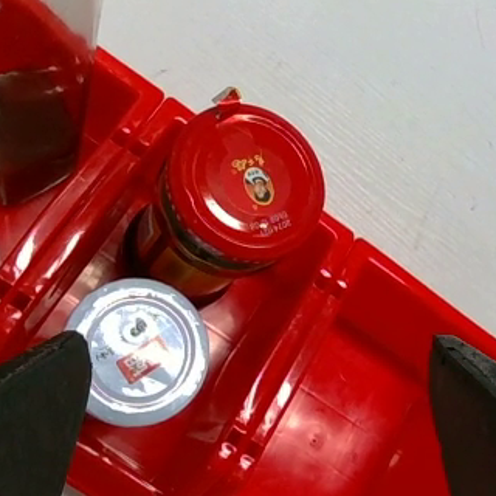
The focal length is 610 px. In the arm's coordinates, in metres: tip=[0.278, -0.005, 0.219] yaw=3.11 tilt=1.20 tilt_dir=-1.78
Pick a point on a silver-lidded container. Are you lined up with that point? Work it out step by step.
Silver-lidded container: at (138, 351)
Where the gripper would land if lowered straight down: (155, 388)
Error right in the picture ≈ -0.007 m
Error up in the picture ≈ 0.015 m
Picture right, in the arm's axes = (cos(yaw), sin(yaw)) = (cos(3.11), sin(3.11)) = (-1.000, 0.032)
Picture up, in the arm's axes = (-sin(yaw), cos(yaw)) = (-0.032, -1.000)
Move = error right × picture right + error up × picture up = -0.007 × (-1.000, 0.032) + 0.015 × (-0.032, -1.000) = (0.007, -0.015) m
Goal = tip + move = (0.278, -0.005) + (0.007, -0.015) = (0.285, -0.020) m
Distance to move = √(0.007² + (-0.015)²) = 0.017 m
Lined up (within 0.02 m)? 0.017 < 0.02, so yes
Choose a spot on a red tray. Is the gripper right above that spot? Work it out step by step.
Red tray: at (337, 413)
Where the gripper would land if lowered straight down: (155, 388)
Error right in the picture ≈ 0.133 m
Error up in the picture ≈ -0.002 m
Picture right, in the arm's axes = (cos(yaw), sin(yaw)) = (cos(3.11), sin(3.11)) = (-1.000, 0.032)
Picture up, in the arm's axes = (-sin(yaw), cos(yaw)) = (-0.032, -1.000)
Move = error right × picture right + error up × picture up = 0.133 × (-1.000, 0.032) + (-0.002) × (-0.032, -1.000) = (-0.133, 0.006) m
Goal = tip + move = (0.278, -0.005) + (-0.133, 0.006) = (0.145, 0.001) m
Distance to move = √((-0.133)² + 0.006²) = 0.133 m
Lined up (within 0.02 m)? 0.133 ≥ 0.02, so no
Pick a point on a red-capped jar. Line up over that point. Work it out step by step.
Red-capped jar: at (244, 188)
Where the gripper would land if lowered straight down: (155, 388)
Error right in the picture ≈ 0.021 m
Error up in the picture ≈ 0.075 m
Picture right, in the arm's axes = (cos(yaw), sin(yaw)) = (cos(3.11), sin(3.11)) = (-1.000, 0.032)
Picture up, in the arm's axes = (-sin(yaw), cos(yaw)) = (-0.032, -1.000)
Move = error right × picture right + error up × picture up = 0.021 × (-1.000, 0.032) + 0.075 × (-0.032, -1.000) = (-0.023, -0.074) m
Goal = tip + move = (0.278, -0.005) + (-0.023, -0.074) = (0.255, -0.079) m
Distance to move = √((-0.023)² + (-0.074)²) = 0.077 m
Lined up before the move (within 0.02 m)? 0.077 ≥ 0.02, so no
